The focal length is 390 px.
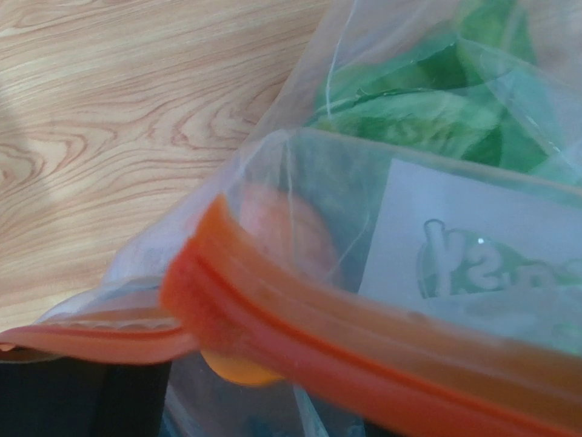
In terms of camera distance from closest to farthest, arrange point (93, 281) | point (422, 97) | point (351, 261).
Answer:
point (422, 97), point (351, 261), point (93, 281)

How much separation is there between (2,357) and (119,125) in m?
0.162

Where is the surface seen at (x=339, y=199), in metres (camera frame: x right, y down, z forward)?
(0.023, -0.009, 0.194)

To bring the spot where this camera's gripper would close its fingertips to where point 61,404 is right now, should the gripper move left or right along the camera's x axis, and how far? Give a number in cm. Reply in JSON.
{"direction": "left", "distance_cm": 2.6}

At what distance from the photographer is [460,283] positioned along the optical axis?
0.646ft

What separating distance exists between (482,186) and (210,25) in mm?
146

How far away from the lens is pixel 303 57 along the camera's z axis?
0.591 feet

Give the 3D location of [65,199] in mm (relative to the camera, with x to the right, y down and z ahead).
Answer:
(-128, -11, 214)

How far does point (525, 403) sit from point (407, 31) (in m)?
0.160

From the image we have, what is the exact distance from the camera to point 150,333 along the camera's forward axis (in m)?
0.104

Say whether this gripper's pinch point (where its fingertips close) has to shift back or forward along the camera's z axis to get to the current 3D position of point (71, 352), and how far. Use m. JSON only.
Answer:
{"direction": "back", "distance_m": 0.082}

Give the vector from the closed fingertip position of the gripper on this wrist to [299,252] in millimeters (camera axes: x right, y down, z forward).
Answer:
(14, -4, 45)

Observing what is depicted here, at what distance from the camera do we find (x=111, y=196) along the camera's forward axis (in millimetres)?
211

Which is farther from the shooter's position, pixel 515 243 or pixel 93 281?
pixel 93 281

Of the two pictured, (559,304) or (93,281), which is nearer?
(559,304)

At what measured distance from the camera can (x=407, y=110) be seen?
178 mm

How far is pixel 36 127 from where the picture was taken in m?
0.203

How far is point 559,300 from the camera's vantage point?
19.4 centimetres

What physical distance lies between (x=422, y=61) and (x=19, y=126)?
208mm

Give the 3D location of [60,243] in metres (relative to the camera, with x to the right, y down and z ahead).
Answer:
(-0.136, 0.014, 0.222)

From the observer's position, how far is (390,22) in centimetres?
17.2

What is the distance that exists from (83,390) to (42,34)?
0.195 metres

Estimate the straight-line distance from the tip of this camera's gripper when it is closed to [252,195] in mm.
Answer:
57

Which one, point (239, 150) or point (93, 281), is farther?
point (93, 281)

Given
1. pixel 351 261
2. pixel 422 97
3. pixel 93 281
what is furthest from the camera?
pixel 93 281

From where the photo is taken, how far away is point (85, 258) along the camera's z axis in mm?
223

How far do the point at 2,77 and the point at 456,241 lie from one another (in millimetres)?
247
